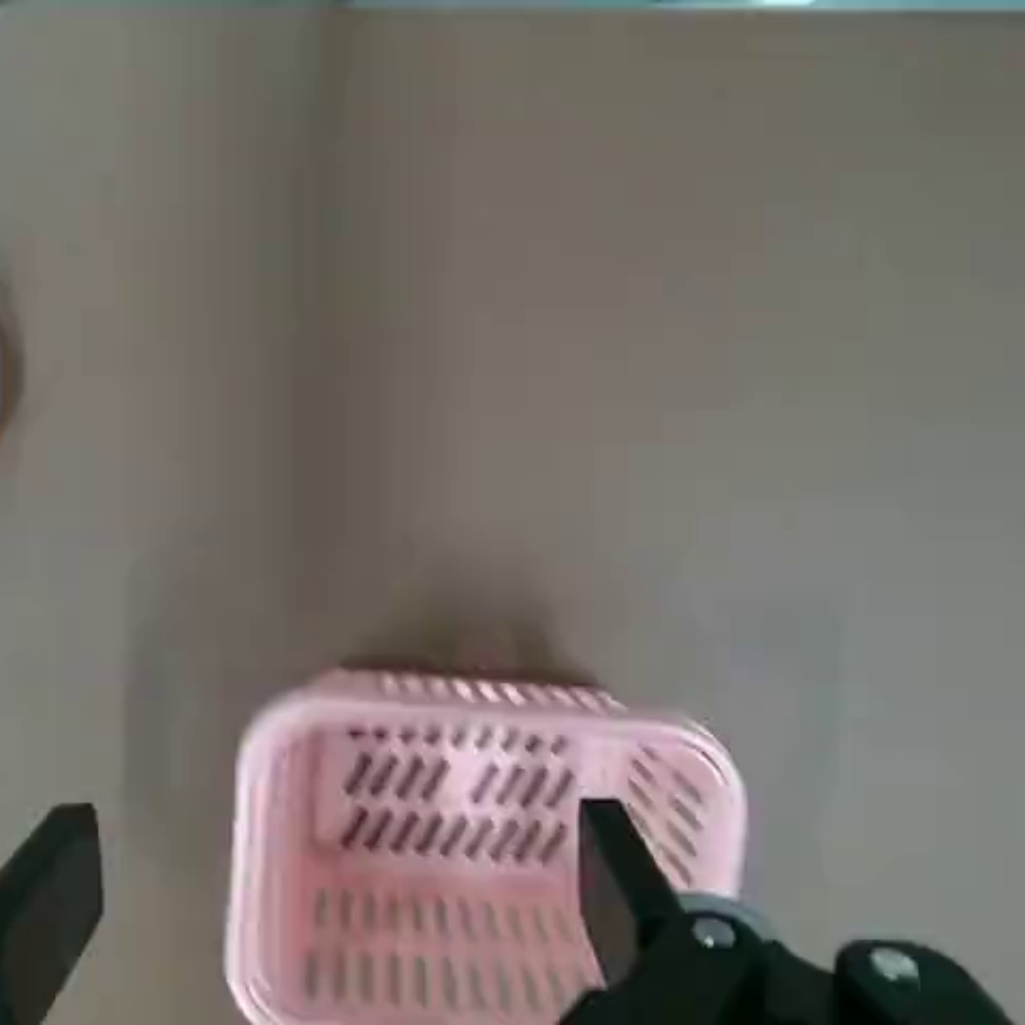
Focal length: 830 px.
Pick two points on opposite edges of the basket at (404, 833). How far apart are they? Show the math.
Actual size ≈ 27.8 cm
Edges: (233, 847), (742, 847)
Size in pixels = 742 − 233 = 509 px
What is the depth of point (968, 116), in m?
0.558
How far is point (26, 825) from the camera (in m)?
0.599
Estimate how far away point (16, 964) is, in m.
0.109
